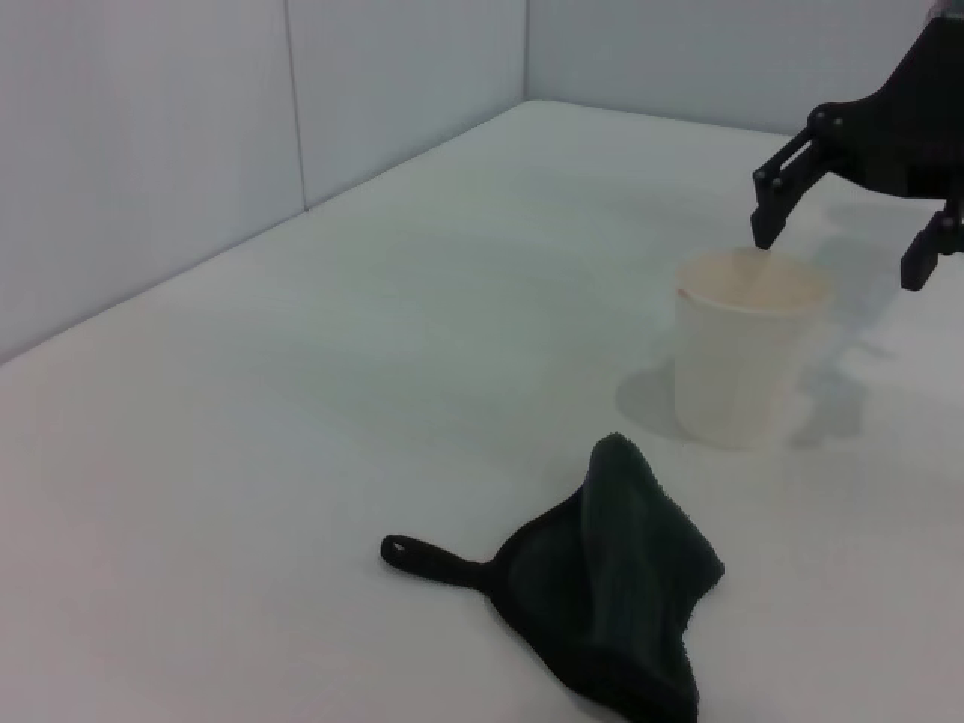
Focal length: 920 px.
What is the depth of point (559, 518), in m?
0.40
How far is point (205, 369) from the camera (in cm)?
51.0
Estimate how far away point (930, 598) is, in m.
0.37
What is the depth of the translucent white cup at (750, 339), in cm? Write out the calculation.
Actual size ≈ 9.8 cm
Edges: (744, 446), (756, 247)
Size in pixels = √((756 - 744)² + (446 - 247)²) = 199 px
Depth = focal length · actual size / size in pixels = 920 · 9.8 / 199 = 45.3 cm
